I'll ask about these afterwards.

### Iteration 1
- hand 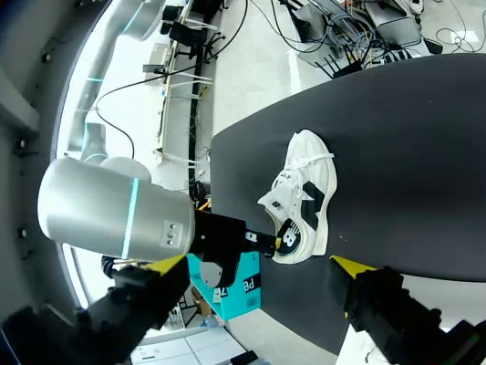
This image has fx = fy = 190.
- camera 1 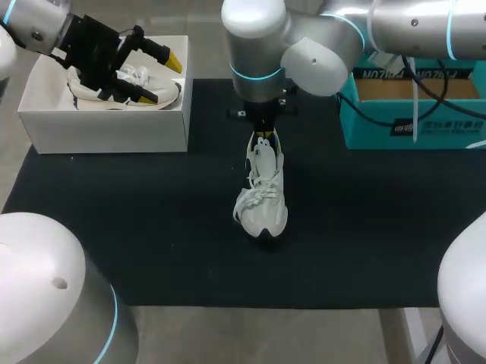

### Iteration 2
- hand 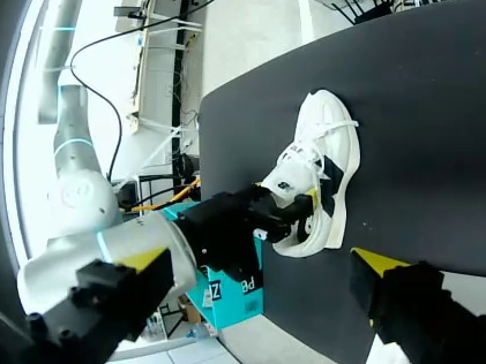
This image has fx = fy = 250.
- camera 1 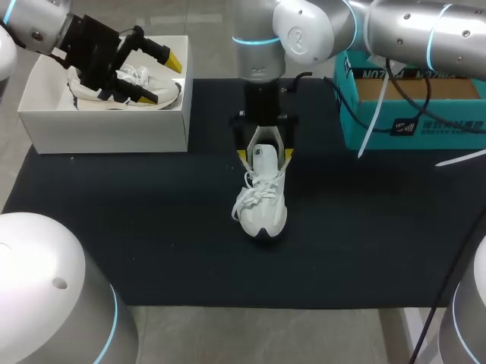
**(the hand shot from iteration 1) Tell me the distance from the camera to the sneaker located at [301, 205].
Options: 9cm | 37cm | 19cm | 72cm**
37cm

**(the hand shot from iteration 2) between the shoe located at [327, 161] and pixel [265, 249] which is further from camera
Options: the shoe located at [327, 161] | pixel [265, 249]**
pixel [265, 249]

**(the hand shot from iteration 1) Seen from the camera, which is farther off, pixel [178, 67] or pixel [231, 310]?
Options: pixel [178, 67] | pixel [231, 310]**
pixel [178, 67]

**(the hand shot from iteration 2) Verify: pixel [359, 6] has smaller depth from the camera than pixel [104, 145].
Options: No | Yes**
Yes

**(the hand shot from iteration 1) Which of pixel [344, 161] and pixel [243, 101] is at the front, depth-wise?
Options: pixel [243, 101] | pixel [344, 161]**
pixel [344, 161]

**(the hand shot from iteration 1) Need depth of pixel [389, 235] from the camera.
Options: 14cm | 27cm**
27cm

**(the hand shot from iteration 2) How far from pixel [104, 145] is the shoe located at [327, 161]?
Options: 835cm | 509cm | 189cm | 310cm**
310cm

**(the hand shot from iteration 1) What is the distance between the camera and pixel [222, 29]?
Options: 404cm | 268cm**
268cm

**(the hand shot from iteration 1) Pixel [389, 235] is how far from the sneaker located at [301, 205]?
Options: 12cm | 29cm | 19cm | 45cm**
19cm

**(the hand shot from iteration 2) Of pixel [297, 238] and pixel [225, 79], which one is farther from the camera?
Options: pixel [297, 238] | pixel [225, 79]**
pixel [225, 79]

